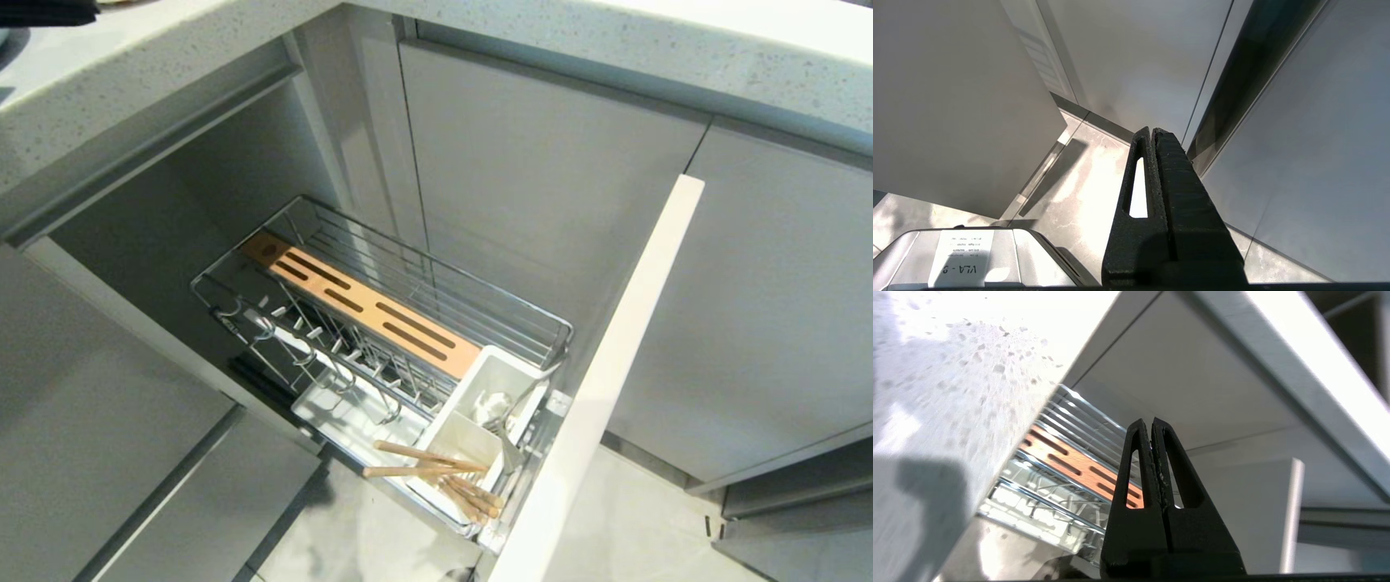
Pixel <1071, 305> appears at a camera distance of 171 mm.
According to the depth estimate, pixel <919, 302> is 132 mm from the camera.
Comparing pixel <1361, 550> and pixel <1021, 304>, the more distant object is pixel <1361, 550>.
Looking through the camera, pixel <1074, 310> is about 172 mm away.
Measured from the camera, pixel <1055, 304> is 166 mm away.
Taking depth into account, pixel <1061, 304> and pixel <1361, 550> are 781 mm apart.
